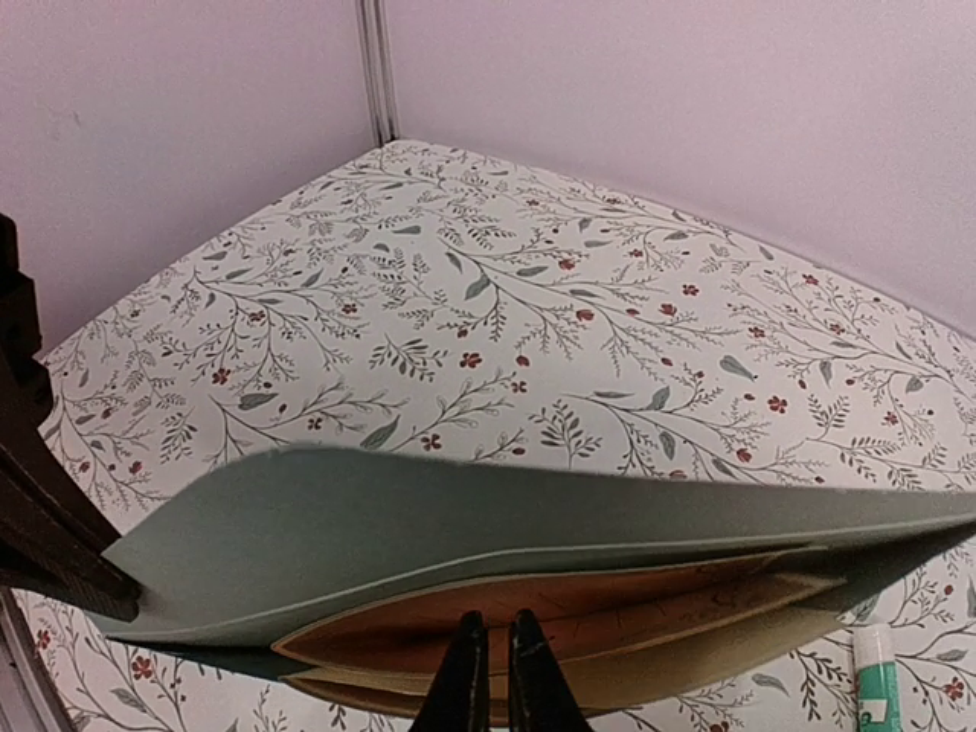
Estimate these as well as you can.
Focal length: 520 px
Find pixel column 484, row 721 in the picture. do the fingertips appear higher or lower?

Higher

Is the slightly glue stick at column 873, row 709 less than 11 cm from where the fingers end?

Nope

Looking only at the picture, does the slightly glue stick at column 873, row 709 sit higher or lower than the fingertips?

Lower

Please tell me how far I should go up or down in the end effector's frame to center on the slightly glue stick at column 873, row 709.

Down 14.9 cm

